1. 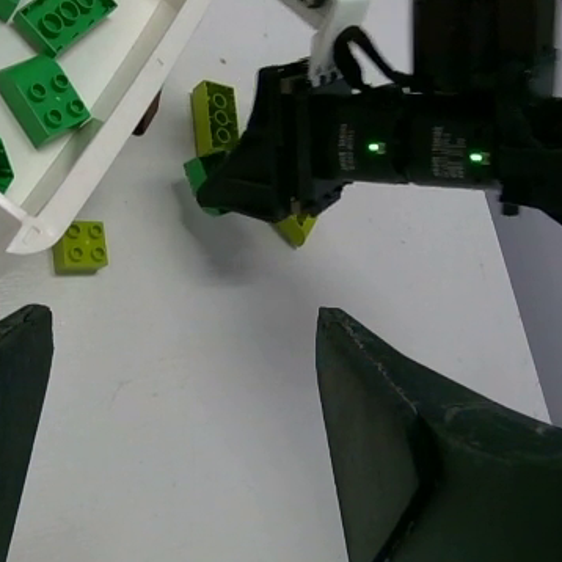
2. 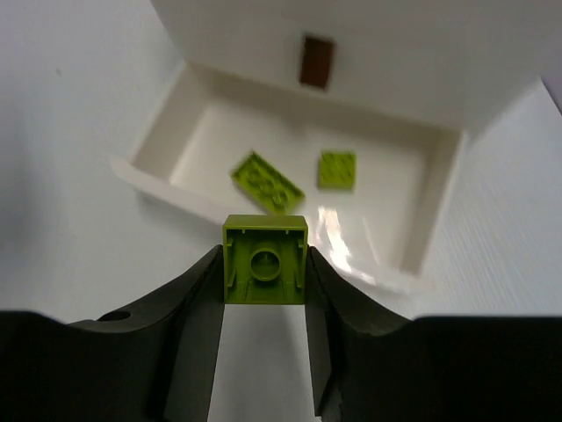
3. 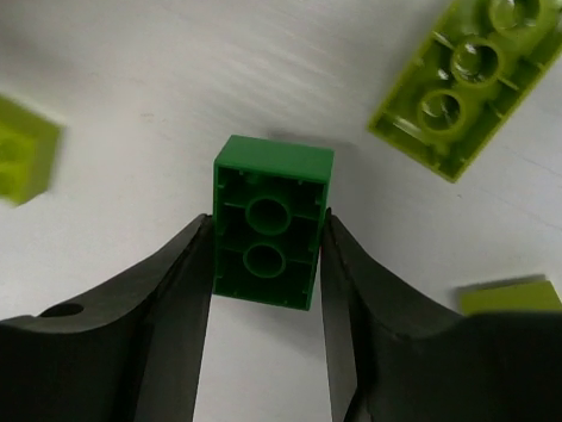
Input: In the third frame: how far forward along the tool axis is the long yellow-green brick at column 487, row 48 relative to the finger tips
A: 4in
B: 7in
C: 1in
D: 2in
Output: C
